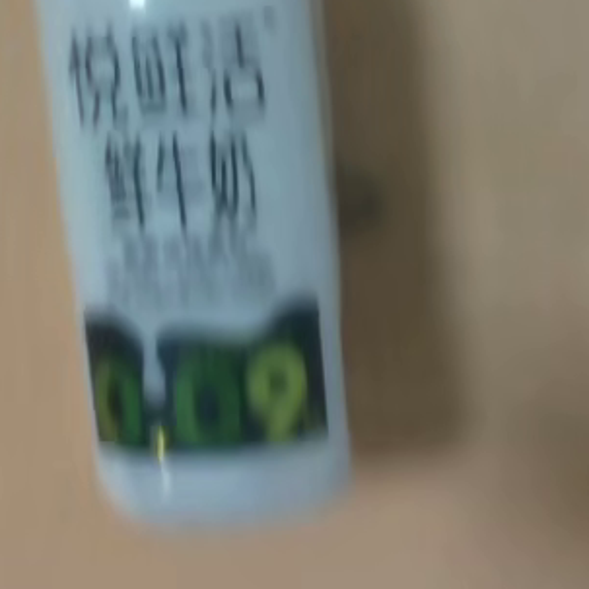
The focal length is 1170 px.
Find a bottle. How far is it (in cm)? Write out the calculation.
Location: (189, 113)
Opposite edges: (52, 130), (327, 104)
Size in the image = √((327 − 52)² + (130 − 104)²) = 276 px
Physical size ≈ 5.1 cm
Distance from the camera = focal length × physical size / size in the image = 1170 × 5.1 / 276 = 21.6 cm
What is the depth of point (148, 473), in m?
0.218
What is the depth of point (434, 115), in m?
0.267
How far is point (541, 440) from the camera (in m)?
0.275
